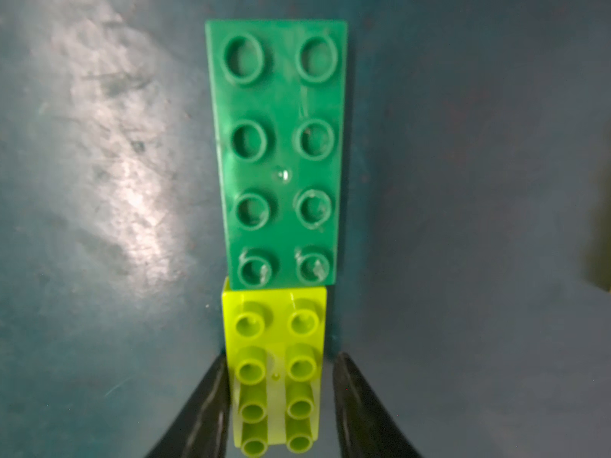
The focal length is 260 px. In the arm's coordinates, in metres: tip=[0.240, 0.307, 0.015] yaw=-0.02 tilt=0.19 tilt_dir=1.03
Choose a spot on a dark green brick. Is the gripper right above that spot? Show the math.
Dark green brick: at (278, 151)
Spot straight below the gripper: (273, 373)
Offset right in the image ~ 0.001 m
Offset up in the image ~ 0.074 m
Image right, in the arm's axes = (cos(yaw), sin(yaw)) = (cos(-0.02), sin(-0.02)) = (1.000, -0.020)
Image up, in the arm's axes = (-sin(yaw), cos(yaw)) = (0.020, 1.000)
Move = offset right * image right + offset up * image up = 0.001 * (1.000, -0.020) + 0.074 * (0.020, 1.000) = (0.002, 0.074) m
New position = tip + move = (0.240, 0.307) + (0.002, 0.074) = (0.242, 0.381) m
Distance to move = sqrt(0.002**2 + 0.074**2) = 0.074 m
Lined up (within 0.02 m)? 0.074 >= 0.02, so no
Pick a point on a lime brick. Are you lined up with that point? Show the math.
Lime brick: at (275, 357)
Spot straight below the gripper: (273, 373)
Offset right in the image ~ 0.000 m
Offset up in the image ~ 0.011 m
Image right, in the arm's axes = (cos(yaw), sin(yaw)) = (cos(-0.02), sin(-0.02)) = (1.000, -0.020)
Image up, in the arm's axes = (-sin(yaw), cos(yaw)) = (0.020, 1.000)
Move = offset right * image right + offset up * image up = 0.000 * (1.000, -0.020) + 0.011 * (0.020, 1.000) = (0.000, 0.011) m
New position = tip + move = (0.240, 0.307) + (0.000, 0.011) = (0.240, 0.318) m
Distance to move = sqrt(0.000**2 + 0.011**2) = 0.011 m
Lined up (within 0.02 m)? 0.011 < 0.02, so yes
